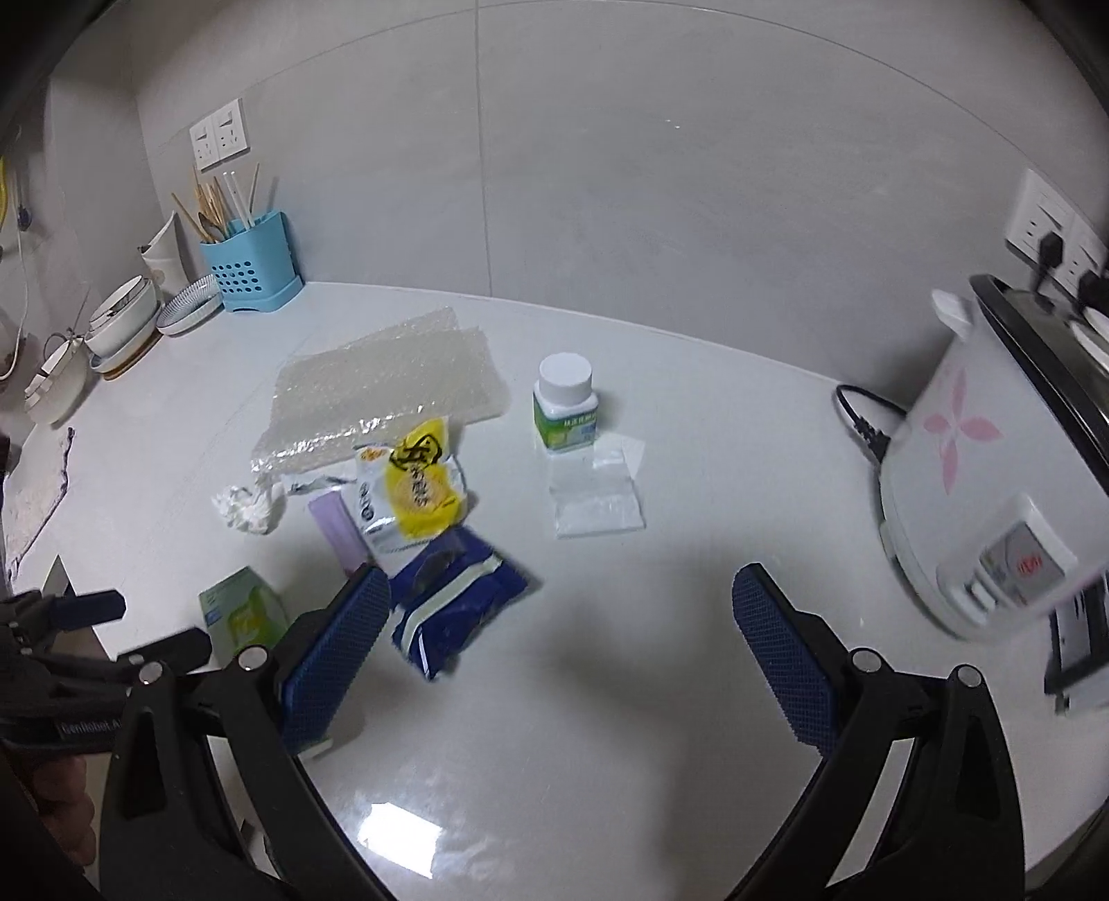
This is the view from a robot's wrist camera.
Question: Hey, how wide's the pill bottle at (563, 386), in mm? Roughly is fine. Digits only.
Answer: 45

Question: Tell me how long the pill bottle at (563, 386) is, end to end. In mm, please. Roughly is fine. Digits only.
Answer: 72

Question: Camera distance of the pill bottle at (563, 386), in mm? Roughly is fine. Digits only.
Answer: 282

Question: Determine the distance from the pill bottle at (563, 386) to the blue wrapper at (456, 583). In mm, please. Roughly is fine. Digits only.
Answer: 143

